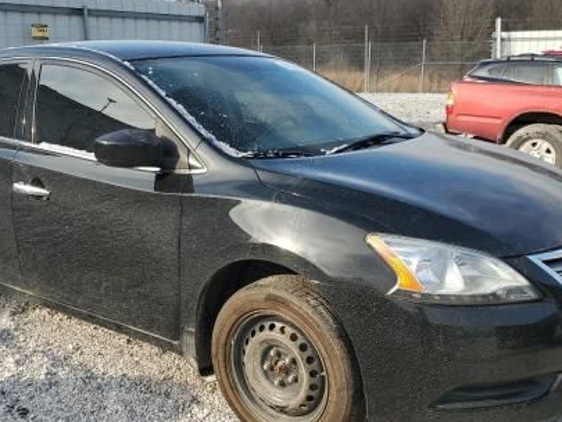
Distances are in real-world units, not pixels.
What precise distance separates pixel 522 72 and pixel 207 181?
26.2 feet

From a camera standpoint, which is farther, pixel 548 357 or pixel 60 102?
pixel 60 102

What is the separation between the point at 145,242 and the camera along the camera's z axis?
325cm

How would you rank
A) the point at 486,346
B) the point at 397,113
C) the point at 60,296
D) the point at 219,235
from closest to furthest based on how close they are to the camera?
the point at 486,346
the point at 219,235
the point at 60,296
the point at 397,113

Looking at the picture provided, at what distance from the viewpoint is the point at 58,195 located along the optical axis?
3559 millimetres

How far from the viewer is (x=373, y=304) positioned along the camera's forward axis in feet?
8.50

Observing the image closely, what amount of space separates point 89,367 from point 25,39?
11541mm

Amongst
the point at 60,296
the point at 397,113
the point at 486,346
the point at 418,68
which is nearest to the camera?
the point at 486,346

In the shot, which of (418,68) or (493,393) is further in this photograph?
(418,68)

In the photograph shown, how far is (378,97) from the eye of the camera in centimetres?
2721

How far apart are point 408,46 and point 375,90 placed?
2841 millimetres

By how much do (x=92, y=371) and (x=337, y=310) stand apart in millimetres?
1646

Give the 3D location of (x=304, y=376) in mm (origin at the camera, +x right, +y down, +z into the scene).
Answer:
(97, 678, 2833)

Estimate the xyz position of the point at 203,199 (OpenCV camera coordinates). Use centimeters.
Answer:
(-34, -5, 305)

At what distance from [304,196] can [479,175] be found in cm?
90

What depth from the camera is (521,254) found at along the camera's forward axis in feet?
8.64

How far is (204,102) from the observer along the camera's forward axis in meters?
3.44

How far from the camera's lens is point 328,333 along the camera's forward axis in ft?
8.82

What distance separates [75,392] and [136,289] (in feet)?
2.13

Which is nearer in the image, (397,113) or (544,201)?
(544,201)

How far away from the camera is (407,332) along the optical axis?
256 cm

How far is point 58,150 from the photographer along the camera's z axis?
11.9 ft

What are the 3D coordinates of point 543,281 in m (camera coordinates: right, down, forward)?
(0.97, 0.26, 2.61)
